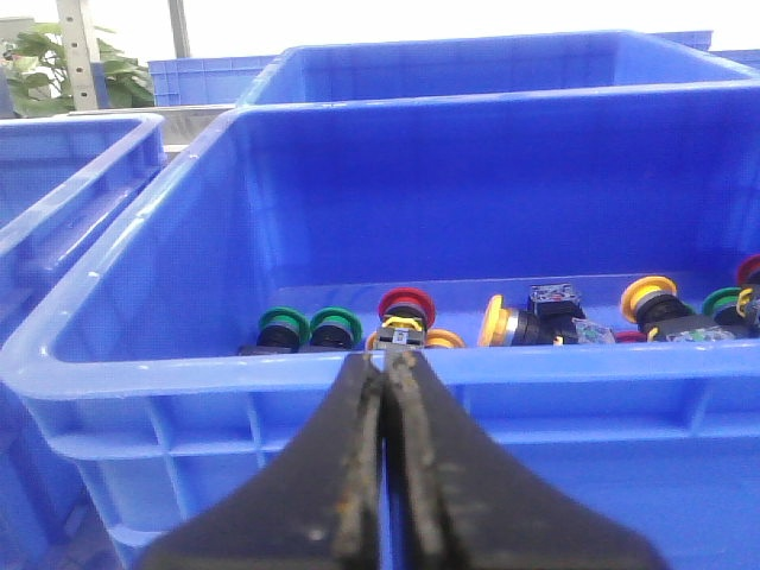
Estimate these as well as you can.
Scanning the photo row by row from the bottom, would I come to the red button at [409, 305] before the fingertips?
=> No.
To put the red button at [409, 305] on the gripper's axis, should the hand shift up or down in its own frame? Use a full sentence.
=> In the end effector's frame, pointing straight at the red button at [409, 305] requires the gripper to move down.
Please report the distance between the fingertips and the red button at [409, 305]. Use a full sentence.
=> The red button at [409, 305] sits 25.4 centimetres from the gripper's fingertips.
